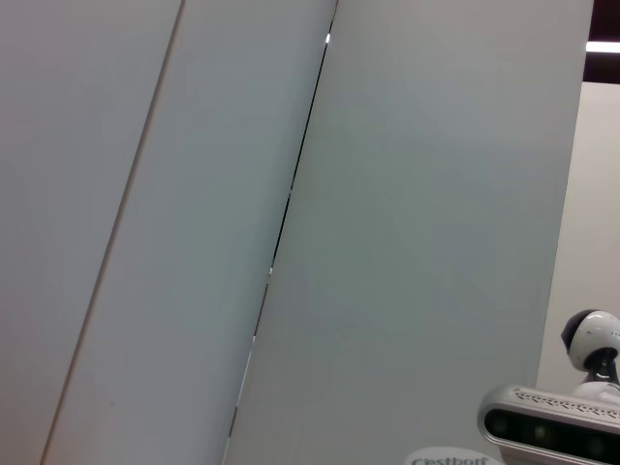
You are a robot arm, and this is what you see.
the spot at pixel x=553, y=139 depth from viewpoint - 0.840 meters.
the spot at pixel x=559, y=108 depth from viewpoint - 0.846 meters.
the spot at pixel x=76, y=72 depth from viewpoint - 0.460 meters.
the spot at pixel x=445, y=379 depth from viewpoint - 0.812 meters.
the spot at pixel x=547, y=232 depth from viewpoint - 0.817 meters.
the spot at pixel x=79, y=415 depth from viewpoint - 0.534 meters.
